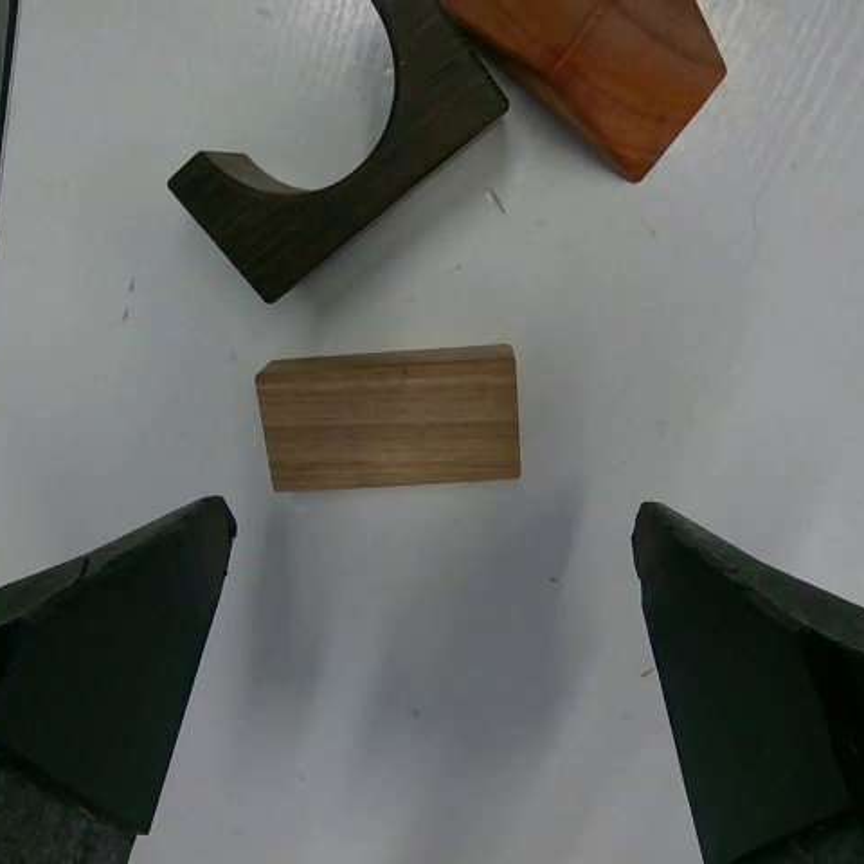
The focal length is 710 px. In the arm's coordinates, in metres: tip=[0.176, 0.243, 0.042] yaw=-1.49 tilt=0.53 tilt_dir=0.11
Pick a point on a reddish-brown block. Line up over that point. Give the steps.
Reddish-brown block: at (625, 67)
Spot straight below the gripper: (432, 478)
Offset right in the image ≈ 0.038 m
Offset up in the image ≈ 0.087 m
Image right, in the arm's axes = (cos(yaw), sin(yaw)) = (cos(-1.49), sin(-1.49)) = (0.081, -0.997)
Image up, in the arm's axes = (-sin(yaw), cos(yaw)) = (0.997, 0.081)
Move = offset right × image right + offset up × image up = 0.038 × (0.081, -0.997) + 0.087 × (0.997, 0.081) = (0.090, -0.031) m
New position = tip + move = (0.176, 0.243) + (0.090, -0.031) = (0.266, 0.212) m
Length of the move = √(0.090² + (-0.031)²) = 0.095 m
Lined up already (within 0.02 m)? 0.095 ≥ 0.02, so no
